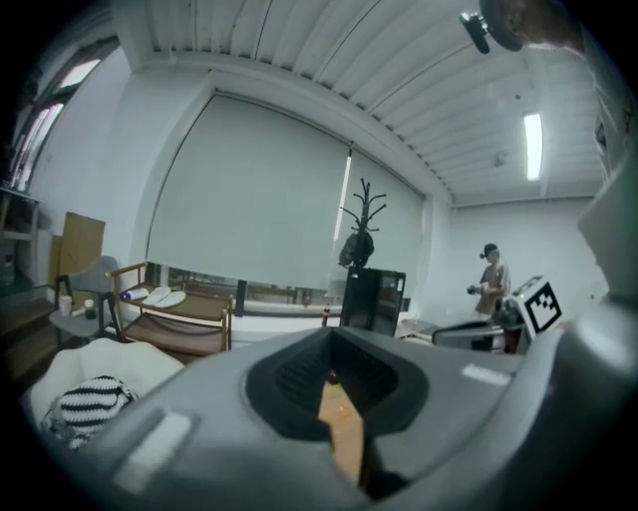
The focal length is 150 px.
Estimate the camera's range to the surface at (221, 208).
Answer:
107.0 centimetres
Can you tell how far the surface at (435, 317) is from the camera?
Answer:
236.9 centimetres
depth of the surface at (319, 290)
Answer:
165.0 centimetres
